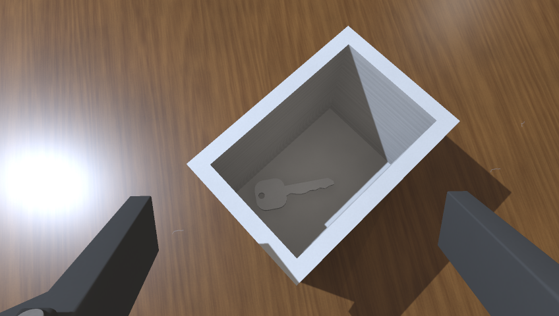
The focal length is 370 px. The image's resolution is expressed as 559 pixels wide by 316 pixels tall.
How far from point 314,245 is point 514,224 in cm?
15.5

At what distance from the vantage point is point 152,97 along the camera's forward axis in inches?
10.21

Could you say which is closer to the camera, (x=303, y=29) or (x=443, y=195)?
(x=443, y=195)

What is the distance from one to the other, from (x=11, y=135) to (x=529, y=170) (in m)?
0.348

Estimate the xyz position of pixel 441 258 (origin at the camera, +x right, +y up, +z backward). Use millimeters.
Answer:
(100, -62, -226)

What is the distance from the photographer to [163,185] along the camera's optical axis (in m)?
0.241

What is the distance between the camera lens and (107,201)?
23.8 centimetres

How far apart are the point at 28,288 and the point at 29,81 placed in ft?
0.468

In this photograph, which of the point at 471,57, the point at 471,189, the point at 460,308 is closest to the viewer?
the point at 460,308

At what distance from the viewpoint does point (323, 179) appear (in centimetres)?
23.5

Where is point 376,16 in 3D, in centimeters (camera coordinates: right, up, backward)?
(7.3, 10.6, -27.6)

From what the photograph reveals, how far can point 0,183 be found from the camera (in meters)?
0.243

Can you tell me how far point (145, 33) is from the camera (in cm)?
27.4

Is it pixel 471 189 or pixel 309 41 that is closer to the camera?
pixel 471 189

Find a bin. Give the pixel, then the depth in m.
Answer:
(322, 138), 0.246 m

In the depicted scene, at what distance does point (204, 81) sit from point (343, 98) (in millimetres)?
101

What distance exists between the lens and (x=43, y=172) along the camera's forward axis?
24.5cm

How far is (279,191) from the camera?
0.763ft
